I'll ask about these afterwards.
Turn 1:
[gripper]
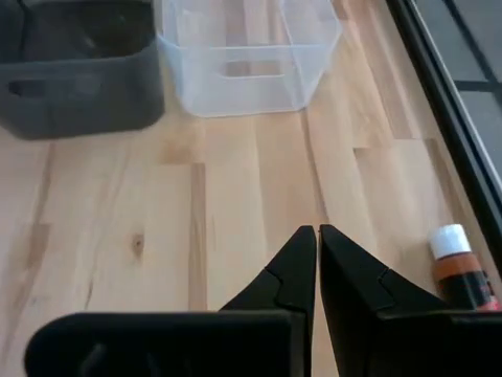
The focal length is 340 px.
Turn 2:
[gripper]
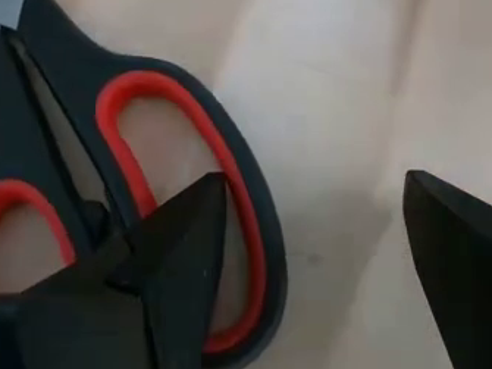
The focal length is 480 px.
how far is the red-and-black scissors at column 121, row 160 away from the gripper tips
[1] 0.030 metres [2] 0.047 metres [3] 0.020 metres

2

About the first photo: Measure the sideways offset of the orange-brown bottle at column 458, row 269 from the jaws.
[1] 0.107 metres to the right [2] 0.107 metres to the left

1

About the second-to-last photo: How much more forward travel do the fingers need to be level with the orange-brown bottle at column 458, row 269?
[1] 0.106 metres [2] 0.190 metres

1

